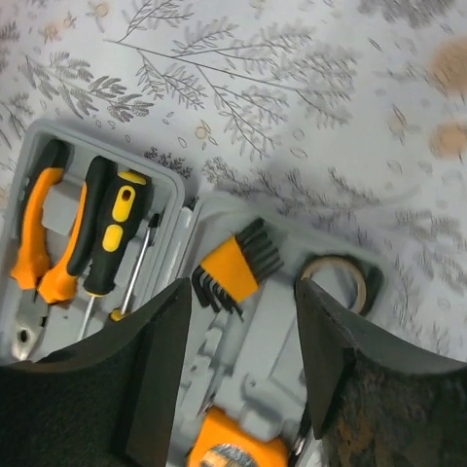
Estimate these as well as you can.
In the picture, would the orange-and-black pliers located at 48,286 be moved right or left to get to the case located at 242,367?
Right.

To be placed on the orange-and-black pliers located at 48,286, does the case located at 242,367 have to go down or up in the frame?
Up.

